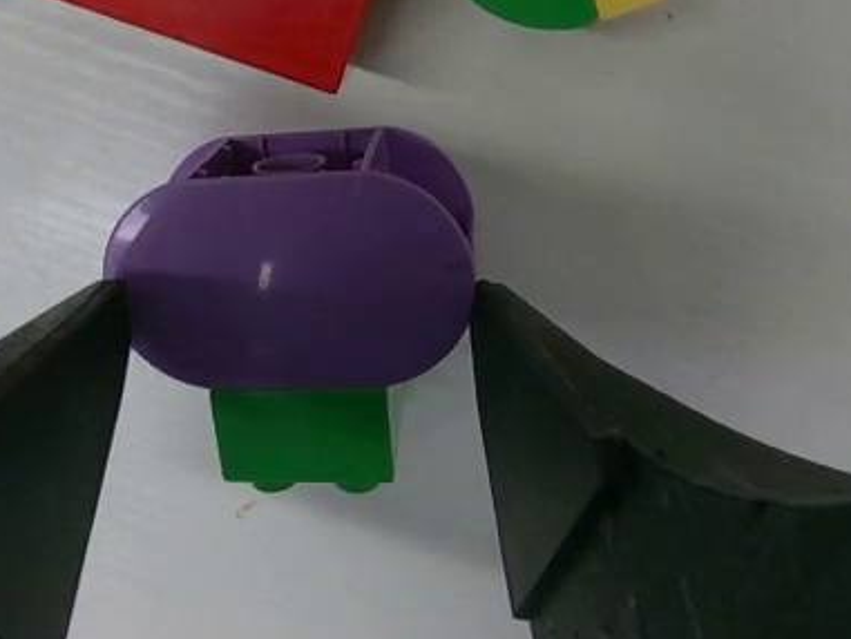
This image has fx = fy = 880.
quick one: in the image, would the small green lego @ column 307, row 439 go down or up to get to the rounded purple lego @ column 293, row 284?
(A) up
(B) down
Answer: A
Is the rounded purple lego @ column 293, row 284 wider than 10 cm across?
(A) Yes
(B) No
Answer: B
